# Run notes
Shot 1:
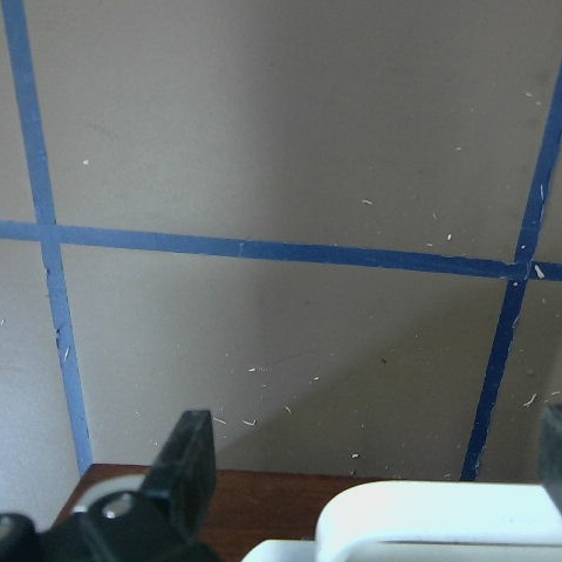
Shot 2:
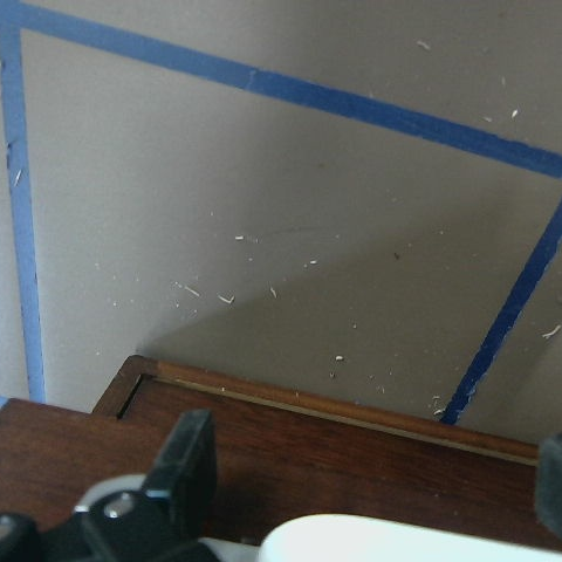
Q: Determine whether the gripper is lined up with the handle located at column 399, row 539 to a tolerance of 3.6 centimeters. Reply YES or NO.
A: NO
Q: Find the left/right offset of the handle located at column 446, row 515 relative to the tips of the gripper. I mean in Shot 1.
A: right: 2.7 centimeters
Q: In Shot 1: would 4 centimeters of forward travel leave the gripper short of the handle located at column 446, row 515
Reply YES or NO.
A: NO
